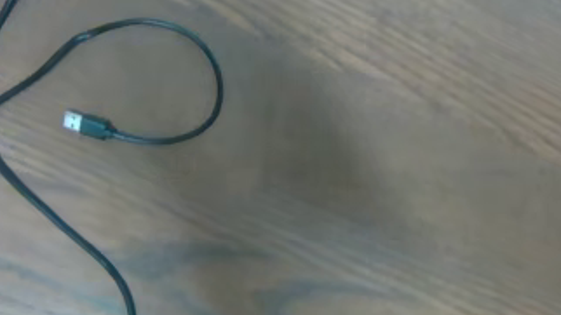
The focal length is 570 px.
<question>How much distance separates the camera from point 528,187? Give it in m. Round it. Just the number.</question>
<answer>0.51</answer>
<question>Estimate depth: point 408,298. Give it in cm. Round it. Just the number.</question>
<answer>45</answer>
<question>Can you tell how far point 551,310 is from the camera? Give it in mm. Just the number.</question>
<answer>466</answer>
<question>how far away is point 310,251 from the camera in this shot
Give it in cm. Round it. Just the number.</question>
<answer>45</answer>
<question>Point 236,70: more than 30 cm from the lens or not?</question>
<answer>Yes.</answer>
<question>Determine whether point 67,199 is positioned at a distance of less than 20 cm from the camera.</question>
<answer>No.</answer>
